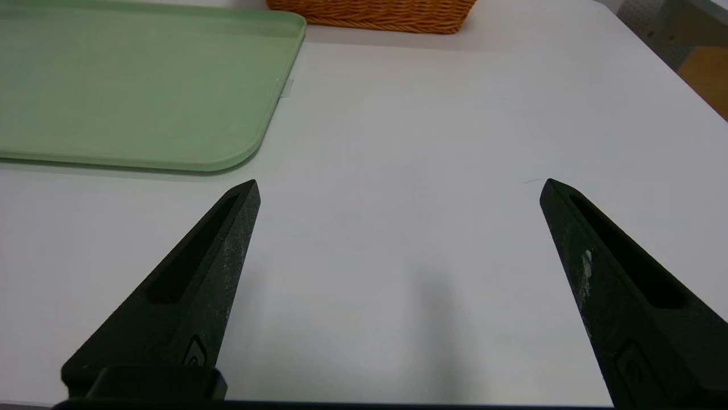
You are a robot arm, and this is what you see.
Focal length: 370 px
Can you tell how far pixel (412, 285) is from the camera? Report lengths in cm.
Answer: around 20.2 cm
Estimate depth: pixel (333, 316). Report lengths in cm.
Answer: around 18.8 cm
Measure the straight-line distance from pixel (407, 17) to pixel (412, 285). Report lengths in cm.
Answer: around 32.5 cm
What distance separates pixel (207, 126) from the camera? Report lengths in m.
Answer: around 0.287 m
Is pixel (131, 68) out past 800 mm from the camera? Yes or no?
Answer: no
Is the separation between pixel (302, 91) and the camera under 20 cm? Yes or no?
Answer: no
